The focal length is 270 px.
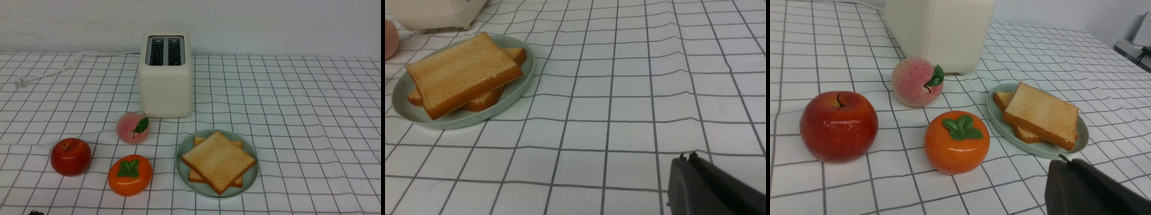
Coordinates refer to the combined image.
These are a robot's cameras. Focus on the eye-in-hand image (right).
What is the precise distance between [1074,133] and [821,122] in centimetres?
35.6

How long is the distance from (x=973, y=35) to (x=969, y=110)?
13.0 centimetres

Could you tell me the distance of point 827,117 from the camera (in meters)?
0.266

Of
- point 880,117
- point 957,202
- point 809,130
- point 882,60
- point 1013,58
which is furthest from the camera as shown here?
point 1013,58

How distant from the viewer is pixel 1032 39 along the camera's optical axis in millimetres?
845

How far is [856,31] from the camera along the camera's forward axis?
0.570 metres

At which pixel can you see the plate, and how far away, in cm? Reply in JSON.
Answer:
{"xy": [999, 119], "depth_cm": 45.3}

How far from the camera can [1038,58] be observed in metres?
0.733

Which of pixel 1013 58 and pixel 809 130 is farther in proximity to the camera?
pixel 1013 58

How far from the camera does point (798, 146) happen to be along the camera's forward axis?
311 mm

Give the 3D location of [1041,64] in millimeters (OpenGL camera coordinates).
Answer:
(205, 121, -702)

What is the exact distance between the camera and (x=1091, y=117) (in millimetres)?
553

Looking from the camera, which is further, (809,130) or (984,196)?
(984,196)

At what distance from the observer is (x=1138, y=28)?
1174 millimetres

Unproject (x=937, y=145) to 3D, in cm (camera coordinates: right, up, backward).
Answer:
(-2.8, -3.9, -30.2)

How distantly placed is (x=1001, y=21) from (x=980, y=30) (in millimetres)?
485

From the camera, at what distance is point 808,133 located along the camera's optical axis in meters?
0.267

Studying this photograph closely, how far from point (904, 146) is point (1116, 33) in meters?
1.148
